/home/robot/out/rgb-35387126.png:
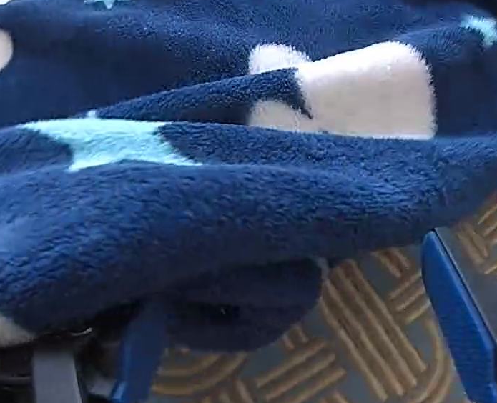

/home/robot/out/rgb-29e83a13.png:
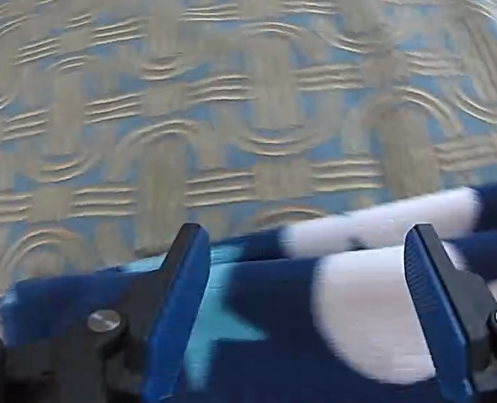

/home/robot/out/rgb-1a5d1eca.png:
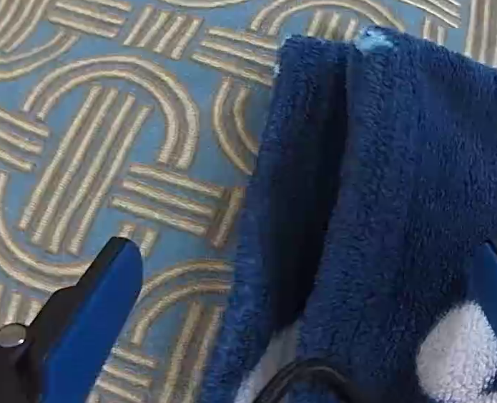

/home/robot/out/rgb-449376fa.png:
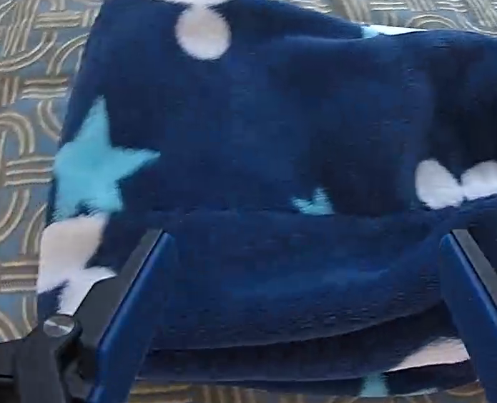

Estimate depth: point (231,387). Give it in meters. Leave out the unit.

0.195

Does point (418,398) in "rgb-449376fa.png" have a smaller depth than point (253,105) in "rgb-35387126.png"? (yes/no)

no

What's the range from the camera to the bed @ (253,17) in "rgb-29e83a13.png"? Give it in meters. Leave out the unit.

0.266

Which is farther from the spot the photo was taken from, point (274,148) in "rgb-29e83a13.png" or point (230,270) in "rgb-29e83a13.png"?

point (274,148) in "rgb-29e83a13.png"

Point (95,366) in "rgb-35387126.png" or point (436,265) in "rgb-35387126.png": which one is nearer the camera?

point (95,366) in "rgb-35387126.png"

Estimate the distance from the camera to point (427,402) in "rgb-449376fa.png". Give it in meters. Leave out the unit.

0.197

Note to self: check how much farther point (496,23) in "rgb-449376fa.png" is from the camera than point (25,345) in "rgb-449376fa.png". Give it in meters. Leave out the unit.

0.243

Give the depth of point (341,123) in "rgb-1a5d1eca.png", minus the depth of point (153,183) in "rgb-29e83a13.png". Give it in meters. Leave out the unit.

-0.102

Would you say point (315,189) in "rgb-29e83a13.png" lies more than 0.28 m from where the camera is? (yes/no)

no

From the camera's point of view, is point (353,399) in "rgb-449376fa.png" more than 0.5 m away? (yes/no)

no

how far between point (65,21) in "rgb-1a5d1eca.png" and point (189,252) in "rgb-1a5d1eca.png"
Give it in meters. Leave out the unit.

0.103

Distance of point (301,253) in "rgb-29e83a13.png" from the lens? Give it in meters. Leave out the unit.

0.188

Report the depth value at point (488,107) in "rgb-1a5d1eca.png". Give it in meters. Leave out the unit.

0.128

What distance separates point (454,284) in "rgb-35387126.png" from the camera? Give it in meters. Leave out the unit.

0.087

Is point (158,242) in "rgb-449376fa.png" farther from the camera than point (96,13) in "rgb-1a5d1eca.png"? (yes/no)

no

